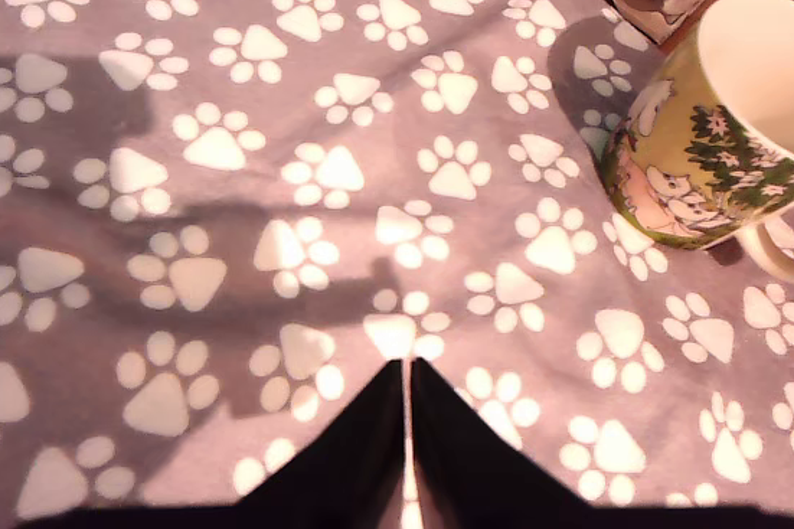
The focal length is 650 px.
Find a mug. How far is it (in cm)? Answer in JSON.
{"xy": [725, 141], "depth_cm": 23.1}
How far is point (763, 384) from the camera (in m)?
0.27
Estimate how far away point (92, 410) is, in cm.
20.7
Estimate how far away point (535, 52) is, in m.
0.32
